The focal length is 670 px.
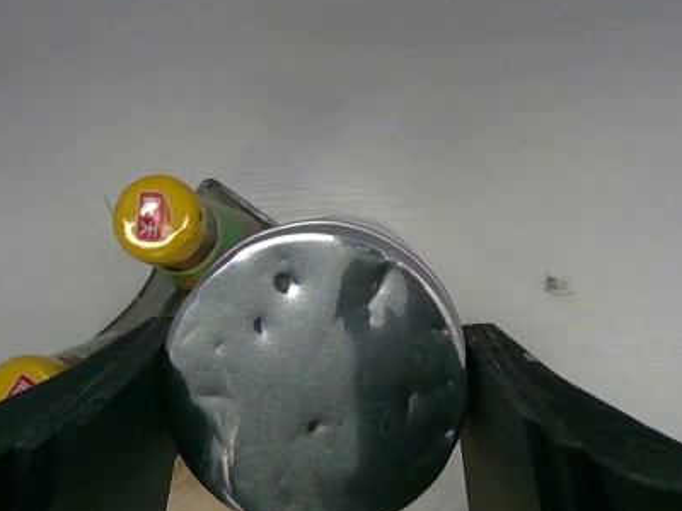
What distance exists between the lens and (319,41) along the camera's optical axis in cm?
45.0

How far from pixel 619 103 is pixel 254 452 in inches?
15.36

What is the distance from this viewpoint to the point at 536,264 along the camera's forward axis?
1.372 ft

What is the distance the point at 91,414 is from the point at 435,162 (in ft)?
1.189

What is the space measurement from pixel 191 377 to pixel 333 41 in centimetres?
36.9

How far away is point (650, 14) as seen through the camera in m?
0.436

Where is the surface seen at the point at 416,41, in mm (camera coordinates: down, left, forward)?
(-143, -51, 445)

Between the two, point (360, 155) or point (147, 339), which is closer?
point (147, 339)

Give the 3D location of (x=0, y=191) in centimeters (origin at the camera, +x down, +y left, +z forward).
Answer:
(-4.3, 23.1, 45.0)

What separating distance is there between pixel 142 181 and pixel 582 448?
20.4 centimetres

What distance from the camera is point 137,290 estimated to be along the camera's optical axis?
433 mm

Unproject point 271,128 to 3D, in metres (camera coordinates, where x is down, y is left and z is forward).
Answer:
(-0.084, 0.046, 0.443)

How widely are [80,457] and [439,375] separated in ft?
0.194

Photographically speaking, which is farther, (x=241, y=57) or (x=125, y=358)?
(x=241, y=57)

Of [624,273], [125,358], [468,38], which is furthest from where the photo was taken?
[468,38]

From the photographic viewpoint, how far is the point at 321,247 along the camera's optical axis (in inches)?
4.60

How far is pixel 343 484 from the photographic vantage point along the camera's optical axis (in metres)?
0.119

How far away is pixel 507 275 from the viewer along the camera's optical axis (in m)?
0.419

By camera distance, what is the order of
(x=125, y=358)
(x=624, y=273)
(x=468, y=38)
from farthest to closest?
1. (x=468, y=38)
2. (x=624, y=273)
3. (x=125, y=358)

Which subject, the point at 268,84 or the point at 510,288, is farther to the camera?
the point at 268,84

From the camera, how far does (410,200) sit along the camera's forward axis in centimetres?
43.0

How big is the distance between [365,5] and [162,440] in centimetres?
38.6

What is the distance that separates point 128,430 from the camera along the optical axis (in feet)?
0.355
